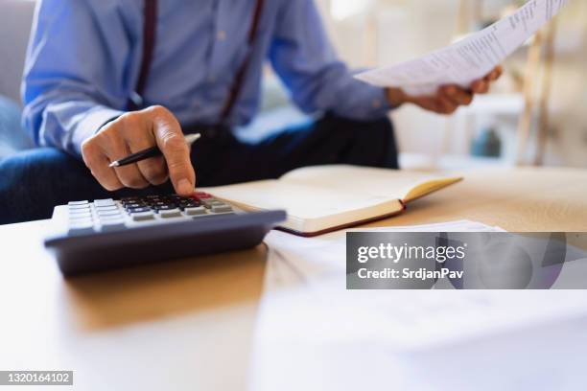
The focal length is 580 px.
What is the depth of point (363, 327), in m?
0.349
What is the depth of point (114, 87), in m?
0.825
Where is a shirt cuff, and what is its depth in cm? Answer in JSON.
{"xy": [92, 125], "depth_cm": 59.2}
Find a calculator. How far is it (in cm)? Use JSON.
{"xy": [151, 231], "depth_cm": 37.7}
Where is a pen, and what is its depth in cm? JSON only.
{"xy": [150, 152], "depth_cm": 50.6}
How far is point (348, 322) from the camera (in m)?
0.354
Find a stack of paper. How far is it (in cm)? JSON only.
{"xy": [332, 251], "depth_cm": 44.8}
